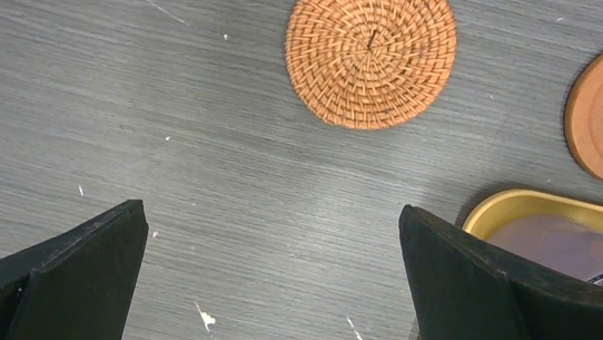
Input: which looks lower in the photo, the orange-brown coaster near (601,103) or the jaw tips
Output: the jaw tips
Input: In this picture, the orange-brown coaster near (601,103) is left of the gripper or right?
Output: right
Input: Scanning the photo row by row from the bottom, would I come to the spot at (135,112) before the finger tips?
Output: no
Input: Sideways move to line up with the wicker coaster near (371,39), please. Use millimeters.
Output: right by 55
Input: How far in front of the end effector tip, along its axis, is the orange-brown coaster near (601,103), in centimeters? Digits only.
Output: 10.8
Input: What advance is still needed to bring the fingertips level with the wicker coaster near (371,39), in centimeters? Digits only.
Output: 13.5
